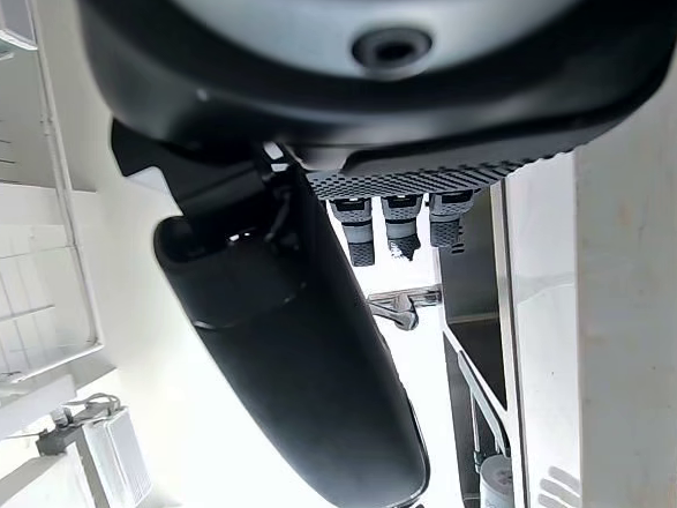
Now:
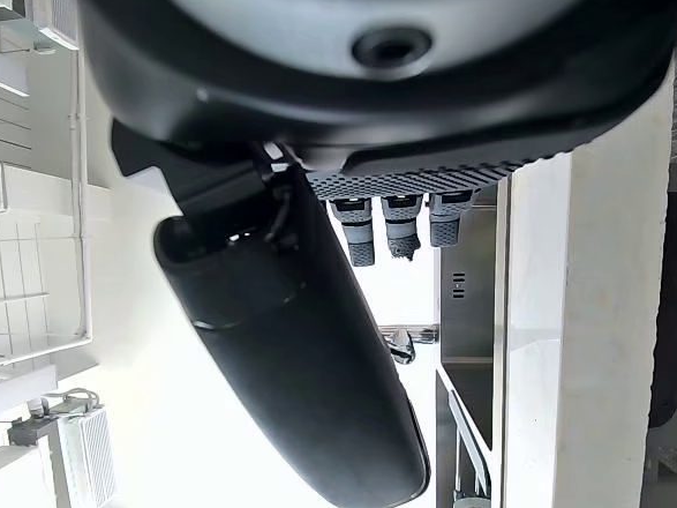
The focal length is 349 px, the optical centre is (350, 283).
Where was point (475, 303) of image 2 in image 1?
[476, 257]
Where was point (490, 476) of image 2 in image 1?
[508, 436]
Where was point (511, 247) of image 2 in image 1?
[507, 180]
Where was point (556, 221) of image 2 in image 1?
hidden
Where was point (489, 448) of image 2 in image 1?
[504, 408]
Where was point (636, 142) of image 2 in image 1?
hidden
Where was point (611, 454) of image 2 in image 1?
[646, 402]
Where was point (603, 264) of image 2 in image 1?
[620, 177]
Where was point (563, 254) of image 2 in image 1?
[569, 171]
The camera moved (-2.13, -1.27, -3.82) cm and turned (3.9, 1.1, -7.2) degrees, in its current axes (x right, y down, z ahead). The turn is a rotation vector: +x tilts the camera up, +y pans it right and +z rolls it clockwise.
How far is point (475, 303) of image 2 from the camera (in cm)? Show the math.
Match in image 1: (476, 257)
Lens distortion: small
Corrected for the turn = (476, 257) rotated by (-3.9, -1.1, 7.2) degrees = (469, 296)
Disparity in y = 296 - 303 = -7 px, too small to triangulate
Depth ≈ 60.7 cm
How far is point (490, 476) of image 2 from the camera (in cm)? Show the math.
Match in image 1: (508, 436)
Lens distortion: small
Corrected for the turn = (508, 436) rotated by (-3.9, -1.1, 7.2) degrees = (483, 483)
Disparity in x = 483 - 490 = -7 px, too small to triangulate
Depth ≈ 36.2 cm
